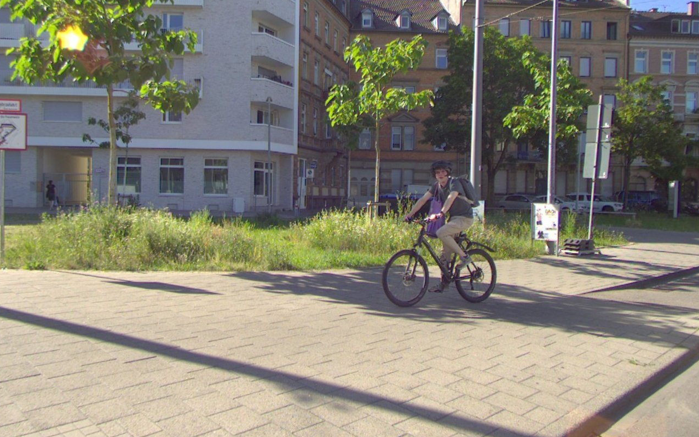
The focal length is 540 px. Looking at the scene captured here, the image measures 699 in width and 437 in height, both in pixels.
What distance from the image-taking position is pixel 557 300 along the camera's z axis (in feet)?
26.4

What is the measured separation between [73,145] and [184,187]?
765 cm

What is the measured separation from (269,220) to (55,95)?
787 inches

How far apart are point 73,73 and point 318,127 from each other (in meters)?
33.5

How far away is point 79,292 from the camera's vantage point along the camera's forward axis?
634cm

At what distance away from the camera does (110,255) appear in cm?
894

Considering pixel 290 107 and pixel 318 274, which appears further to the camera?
pixel 290 107

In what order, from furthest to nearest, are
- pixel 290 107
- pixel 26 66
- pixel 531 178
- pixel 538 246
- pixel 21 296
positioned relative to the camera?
pixel 531 178, pixel 290 107, pixel 538 246, pixel 26 66, pixel 21 296

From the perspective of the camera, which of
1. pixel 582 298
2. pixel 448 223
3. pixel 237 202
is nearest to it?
pixel 448 223

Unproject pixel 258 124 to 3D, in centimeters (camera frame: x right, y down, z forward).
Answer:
(-575, -566, 3346)

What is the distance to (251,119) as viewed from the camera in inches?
1347

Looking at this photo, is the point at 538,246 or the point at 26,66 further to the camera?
the point at 538,246

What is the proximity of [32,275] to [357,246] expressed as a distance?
6.94 meters

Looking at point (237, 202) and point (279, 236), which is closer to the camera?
point (279, 236)

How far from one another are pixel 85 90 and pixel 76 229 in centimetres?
2445

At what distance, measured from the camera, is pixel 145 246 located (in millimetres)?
9341

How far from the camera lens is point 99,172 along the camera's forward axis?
106 ft

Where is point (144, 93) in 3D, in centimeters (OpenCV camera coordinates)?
(-450, -263, 1136)

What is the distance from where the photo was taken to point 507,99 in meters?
32.4

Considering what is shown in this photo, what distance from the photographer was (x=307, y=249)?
37.5 ft

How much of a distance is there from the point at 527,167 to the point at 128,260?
49108 mm

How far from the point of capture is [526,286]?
904 centimetres

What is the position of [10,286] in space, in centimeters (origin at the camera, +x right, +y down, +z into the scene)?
(-430, 84, 641)
